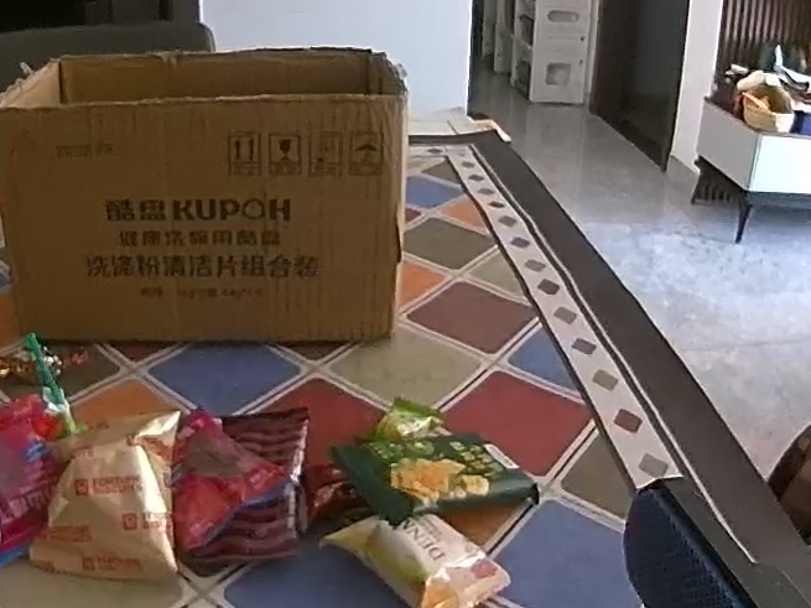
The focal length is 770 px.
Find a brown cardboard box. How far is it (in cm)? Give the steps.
Location: (181, 192)
Edge pixels: (0, 195), (403, 195)
Apparent size = 403 - 0 = 403 px
Physical size: about 22.4 cm
Distance from the camera = focal length * physical size / apparent size = 770 * 22.4 / 403 = 42.8 cm
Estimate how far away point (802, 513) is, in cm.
43.7
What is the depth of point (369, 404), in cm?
40.4
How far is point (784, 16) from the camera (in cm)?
228.3
